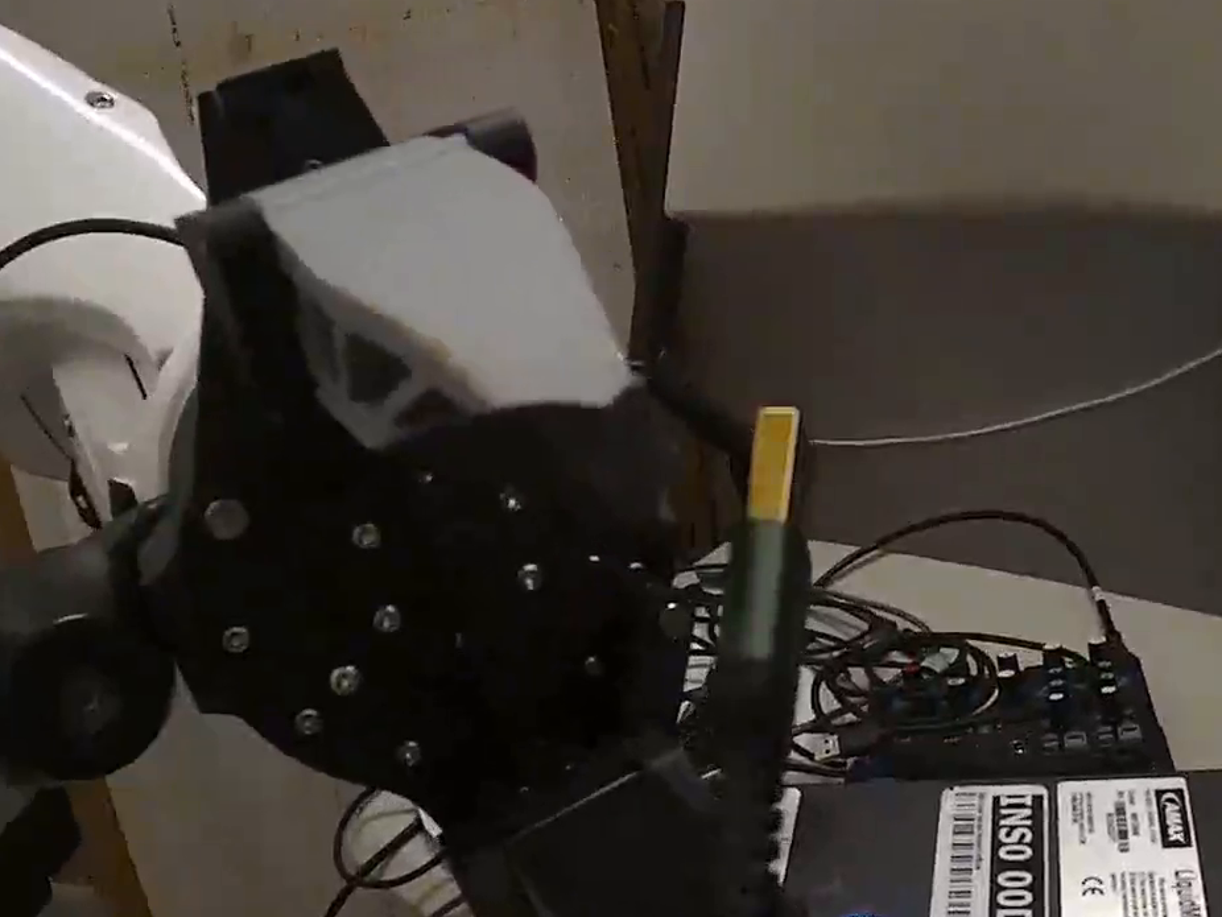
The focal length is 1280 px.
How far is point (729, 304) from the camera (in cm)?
110.7
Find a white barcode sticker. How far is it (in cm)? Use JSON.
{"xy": [1130, 866], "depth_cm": 28.1}
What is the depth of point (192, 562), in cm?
18.7
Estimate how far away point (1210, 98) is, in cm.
64.8
